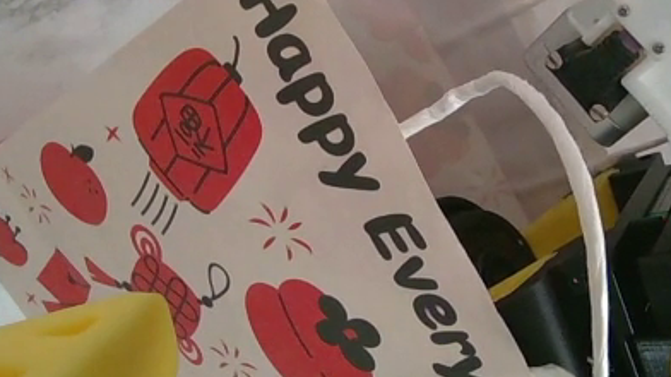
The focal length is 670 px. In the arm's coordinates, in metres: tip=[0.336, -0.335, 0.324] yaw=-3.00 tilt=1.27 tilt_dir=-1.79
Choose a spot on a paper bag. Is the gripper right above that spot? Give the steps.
Paper bag: at (230, 173)
Going straight down, the gripper lands: below the picture
Gap right in the picture ≈ 0.028 m
Gap up in the picture ≈ 0.079 m
Picture right, in the arm's axes = (cos(yaw), sin(yaw)) = (cos(-3.00), sin(-3.00)) = (-0.990, -0.141)
Picture up, in the arm's axes = (-sin(yaw), cos(yaw)) = (0.141, -0.990)
Move = gap right · picture right + gap up · picture up = 0.028 · (-0.990, -0.141) + 0.079 · (0.141, -0.990) = (-0.017, -0.082) m
New position = tip + move = (0.336, -0.335) + (-0.017, -0.082) = (0.319, -0.417) m
Distance to move = √((-0.017)² + (-0.082)²) = 0.084 m
Lined up (within 0.02 m)? 0.084 ≥ 0.02, so no
